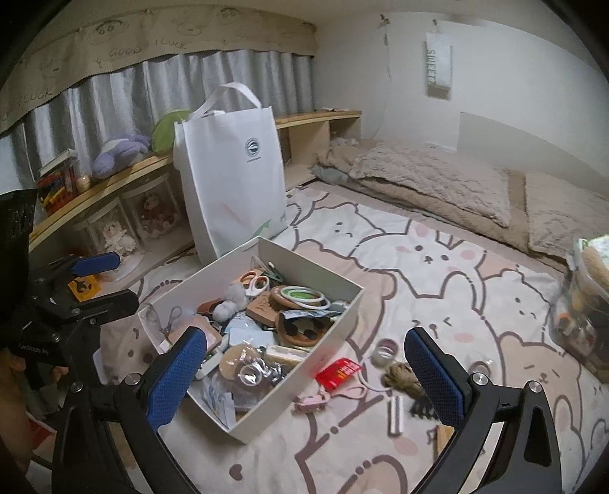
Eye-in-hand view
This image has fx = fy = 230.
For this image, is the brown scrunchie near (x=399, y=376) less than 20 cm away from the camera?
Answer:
Nope
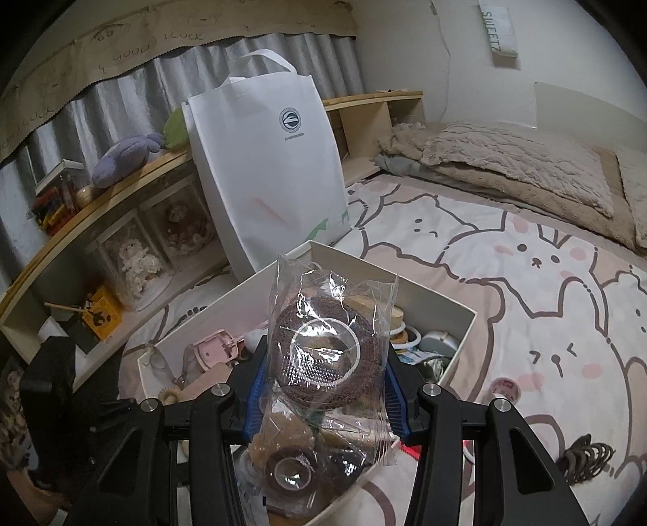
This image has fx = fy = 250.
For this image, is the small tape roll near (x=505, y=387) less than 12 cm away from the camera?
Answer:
Nope
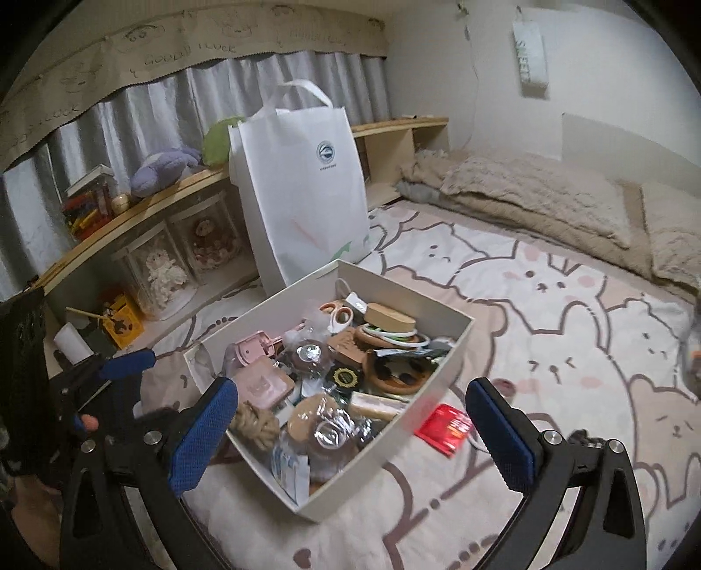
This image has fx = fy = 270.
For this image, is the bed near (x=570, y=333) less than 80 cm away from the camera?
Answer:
Yep
